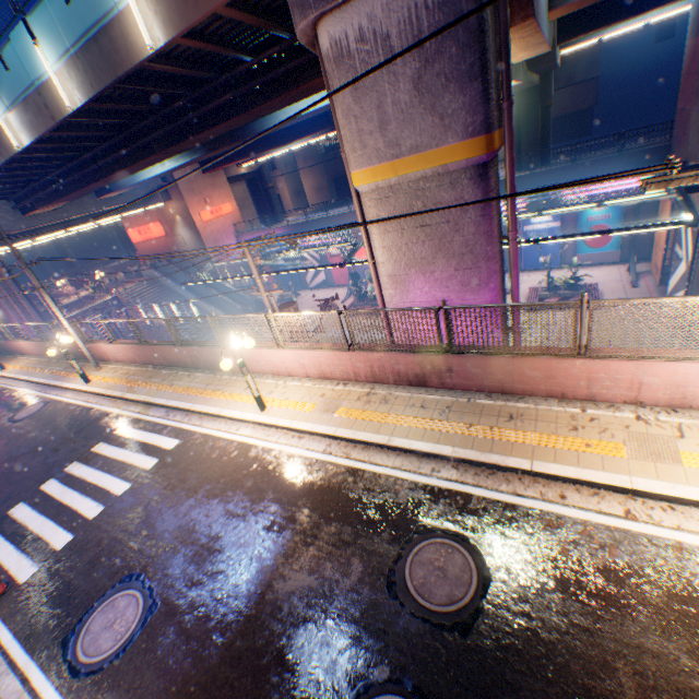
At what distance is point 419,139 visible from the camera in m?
7.30

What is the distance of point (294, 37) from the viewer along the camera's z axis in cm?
1078

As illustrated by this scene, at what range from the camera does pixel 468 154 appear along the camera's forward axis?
707cm

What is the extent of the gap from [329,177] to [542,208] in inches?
1425

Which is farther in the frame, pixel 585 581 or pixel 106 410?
pixel 106 410

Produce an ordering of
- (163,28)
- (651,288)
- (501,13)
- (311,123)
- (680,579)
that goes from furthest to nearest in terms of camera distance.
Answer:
(311,123) > (651,288) > (163,28) > (501,13) > (680,579)

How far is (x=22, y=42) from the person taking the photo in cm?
1173

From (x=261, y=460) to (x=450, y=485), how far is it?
445 cm

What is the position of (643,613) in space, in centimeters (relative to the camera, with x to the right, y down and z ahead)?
(359, 321, 426)

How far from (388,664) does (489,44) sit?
32.5ft

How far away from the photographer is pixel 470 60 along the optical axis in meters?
6.30

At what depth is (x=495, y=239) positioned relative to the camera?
796cm

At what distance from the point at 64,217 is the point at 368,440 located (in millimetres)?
31623

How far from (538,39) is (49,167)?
24.5 m

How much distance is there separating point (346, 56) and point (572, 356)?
7473mm

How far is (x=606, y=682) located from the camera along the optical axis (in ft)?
12.6

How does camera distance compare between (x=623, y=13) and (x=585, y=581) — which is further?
(x=623, y=13)

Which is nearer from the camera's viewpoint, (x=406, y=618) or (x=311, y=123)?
(x=406, y=618)

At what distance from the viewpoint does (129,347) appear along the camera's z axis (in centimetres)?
1520

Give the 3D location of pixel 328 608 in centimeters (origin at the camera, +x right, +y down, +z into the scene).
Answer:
(-32, 388, 523)

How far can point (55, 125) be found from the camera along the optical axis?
13.2 m

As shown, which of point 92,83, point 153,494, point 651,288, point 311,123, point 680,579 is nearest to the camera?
point 680,579

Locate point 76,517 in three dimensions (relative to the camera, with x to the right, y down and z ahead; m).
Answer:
(-6.57, 4.04, 8.42)
